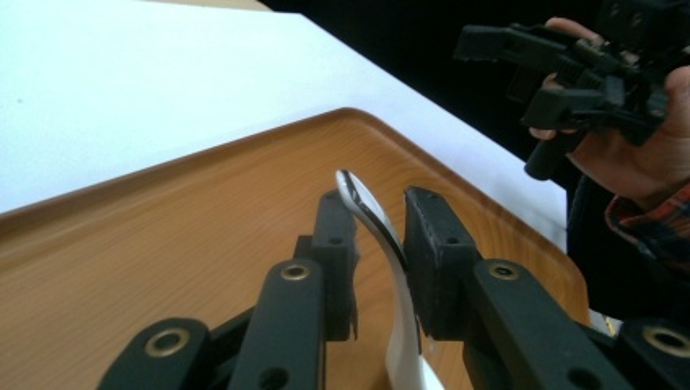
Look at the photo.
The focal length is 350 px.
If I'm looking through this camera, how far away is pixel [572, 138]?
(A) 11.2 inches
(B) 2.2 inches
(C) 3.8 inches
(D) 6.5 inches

A

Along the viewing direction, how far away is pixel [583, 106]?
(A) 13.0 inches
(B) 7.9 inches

B

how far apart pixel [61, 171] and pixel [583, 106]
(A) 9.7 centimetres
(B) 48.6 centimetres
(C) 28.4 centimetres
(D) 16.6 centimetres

C

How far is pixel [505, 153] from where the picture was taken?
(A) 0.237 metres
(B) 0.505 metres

B

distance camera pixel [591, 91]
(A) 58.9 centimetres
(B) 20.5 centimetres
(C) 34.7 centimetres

B

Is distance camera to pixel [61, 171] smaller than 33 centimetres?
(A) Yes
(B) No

A

